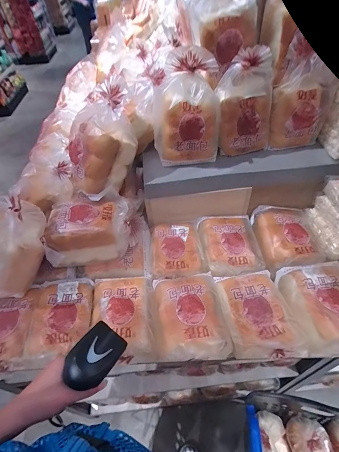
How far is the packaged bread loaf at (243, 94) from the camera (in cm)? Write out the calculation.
Opposite edges: (243, 48), (243, 154)
True size ≈ 26.8 cm
Apparent size = 154 - 48 = 106 px
Focal length ≈ 250 px
Distance from the camera = focal length × true size / apparent size = 250 × 26.8 / 106 = 63.2 cm
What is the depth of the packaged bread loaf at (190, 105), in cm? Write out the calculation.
Opposite edges: (187, 45), (187, 164)
True size ≈ 29.6 cm
Apparent size = 164 - 45 = 119 px
Distance from the camera = focal length × true size / apparent size = 250 × 29.6 / 119 = 62.2 cm
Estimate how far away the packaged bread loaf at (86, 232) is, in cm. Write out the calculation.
Opposite edges: (44, 233), (129, 233)
True size ≈ 21.6 cm
Apparent size = 129 - 44 = 85 px
Distance from the camera = focal length × true size / apparent size = 250 × 21.6 / 85 = 63.5 cm
